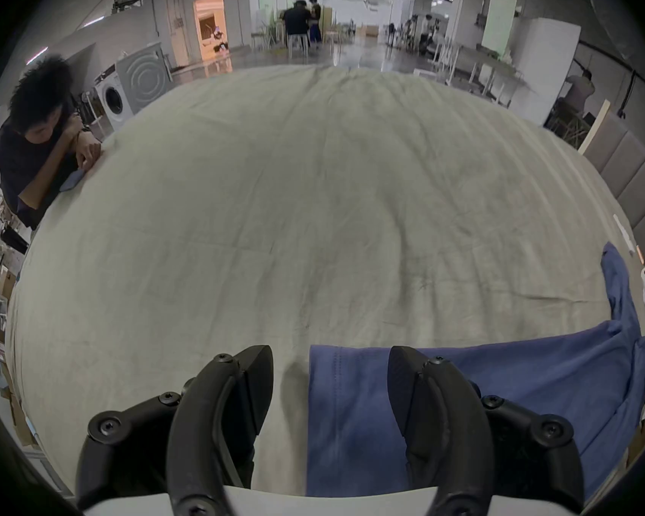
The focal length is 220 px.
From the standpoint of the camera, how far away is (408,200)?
18.7cm

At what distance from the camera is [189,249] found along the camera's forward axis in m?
0.163

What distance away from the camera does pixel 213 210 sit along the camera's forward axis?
0.184 metres

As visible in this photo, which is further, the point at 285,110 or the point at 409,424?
the point at 285,110

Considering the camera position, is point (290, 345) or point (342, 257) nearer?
point (290, 345)

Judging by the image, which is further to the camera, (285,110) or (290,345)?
(285,110)

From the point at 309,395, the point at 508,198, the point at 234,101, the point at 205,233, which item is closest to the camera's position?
the point at 309,395

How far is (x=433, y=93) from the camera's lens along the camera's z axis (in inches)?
15.63

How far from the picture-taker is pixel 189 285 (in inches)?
5.78

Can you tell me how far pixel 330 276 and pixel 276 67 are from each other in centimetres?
75.5

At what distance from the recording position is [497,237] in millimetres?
167

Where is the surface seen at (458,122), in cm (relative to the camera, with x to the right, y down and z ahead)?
(25.7, -25.7, 30.3)

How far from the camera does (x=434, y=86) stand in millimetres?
448

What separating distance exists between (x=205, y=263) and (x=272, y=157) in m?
0.141

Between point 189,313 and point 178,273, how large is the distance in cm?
3.8

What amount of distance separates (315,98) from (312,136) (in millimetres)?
157

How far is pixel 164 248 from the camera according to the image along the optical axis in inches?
6.47

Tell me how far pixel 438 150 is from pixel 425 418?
29.6 cm

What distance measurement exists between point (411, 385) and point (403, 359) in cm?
1.6

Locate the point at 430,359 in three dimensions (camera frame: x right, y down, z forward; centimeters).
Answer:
(4.8, 4.6, 8.2)

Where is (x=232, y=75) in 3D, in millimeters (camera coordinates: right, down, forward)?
(-309, -603, 507)

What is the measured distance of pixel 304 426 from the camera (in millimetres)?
102

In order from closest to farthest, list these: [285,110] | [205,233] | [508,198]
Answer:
1. [205,233]
2. [508,198]
3. [285,110]
